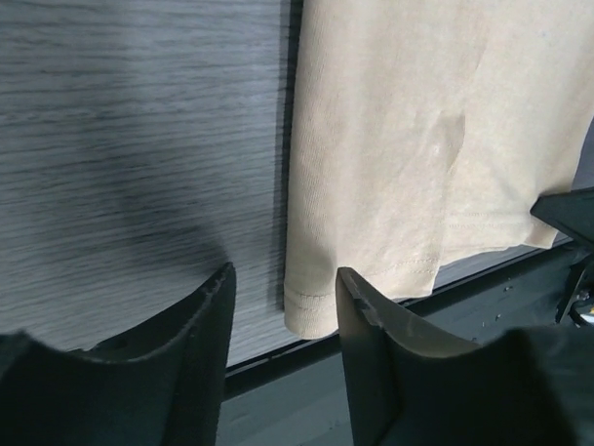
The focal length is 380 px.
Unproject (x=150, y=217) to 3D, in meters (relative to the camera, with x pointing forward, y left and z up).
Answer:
(0.125, 0.048, 0.002)

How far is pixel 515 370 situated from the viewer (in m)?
0.04

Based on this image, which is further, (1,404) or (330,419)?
(330,419)

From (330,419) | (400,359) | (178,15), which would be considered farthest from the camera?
(330,419)

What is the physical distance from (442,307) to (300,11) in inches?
7.50

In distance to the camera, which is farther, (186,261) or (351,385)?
(186,261)

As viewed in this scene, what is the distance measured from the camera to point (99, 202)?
0.378 ft

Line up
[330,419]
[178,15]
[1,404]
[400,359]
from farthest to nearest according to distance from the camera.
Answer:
[330,419] → [178,15] → [400,359] → [1,404]

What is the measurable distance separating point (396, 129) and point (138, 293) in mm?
118

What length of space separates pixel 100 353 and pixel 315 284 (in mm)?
99

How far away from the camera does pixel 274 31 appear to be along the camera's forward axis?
4.72 inches

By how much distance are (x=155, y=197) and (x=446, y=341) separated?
94mm

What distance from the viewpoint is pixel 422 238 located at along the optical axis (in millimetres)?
191

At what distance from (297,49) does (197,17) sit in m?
0.03

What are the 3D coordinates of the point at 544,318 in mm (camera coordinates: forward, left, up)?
(341, -223, -86)

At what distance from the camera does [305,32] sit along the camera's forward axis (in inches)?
4.85

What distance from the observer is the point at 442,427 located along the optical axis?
56 mm

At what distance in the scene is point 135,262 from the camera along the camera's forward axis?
0.13 m

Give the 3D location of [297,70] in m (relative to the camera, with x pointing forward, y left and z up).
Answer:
(0.129, 0.000, 0.051)

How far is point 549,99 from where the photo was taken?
0.673ft

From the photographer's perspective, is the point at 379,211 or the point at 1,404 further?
the point at 379,211

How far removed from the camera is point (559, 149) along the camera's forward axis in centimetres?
22.9
